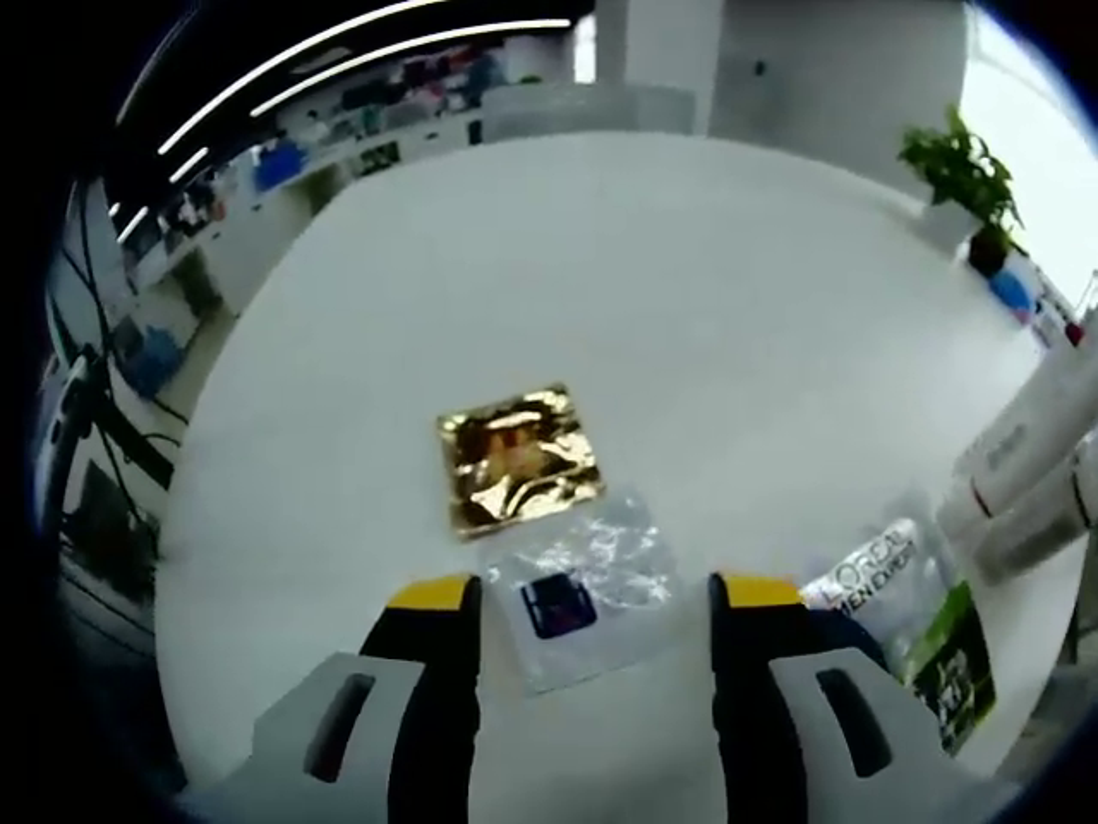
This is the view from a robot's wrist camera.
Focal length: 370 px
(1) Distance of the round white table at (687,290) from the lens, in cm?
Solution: around 22.9 centimetres
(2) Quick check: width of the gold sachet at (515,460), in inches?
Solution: around 2.5 inches
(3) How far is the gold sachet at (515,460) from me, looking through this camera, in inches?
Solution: around 6.1 inches
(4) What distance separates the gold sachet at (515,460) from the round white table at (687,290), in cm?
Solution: around 16.3 centimetres
